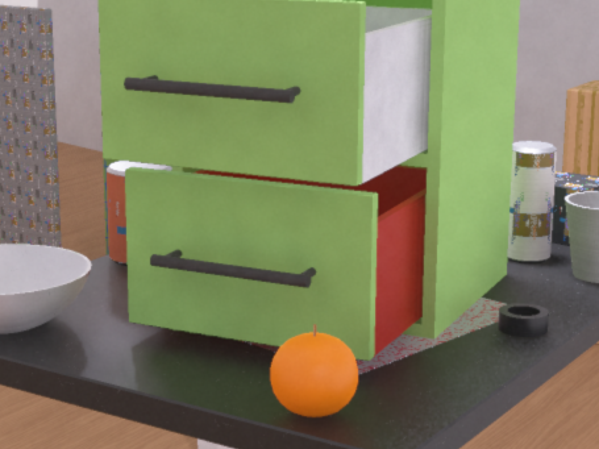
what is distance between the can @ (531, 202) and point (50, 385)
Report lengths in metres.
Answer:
0.60m.
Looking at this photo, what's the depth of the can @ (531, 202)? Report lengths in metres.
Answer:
1.57m.
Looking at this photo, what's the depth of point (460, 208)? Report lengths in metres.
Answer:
1.36m.
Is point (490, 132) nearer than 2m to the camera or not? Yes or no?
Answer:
Yes.
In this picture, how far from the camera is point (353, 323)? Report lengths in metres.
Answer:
1.23m.
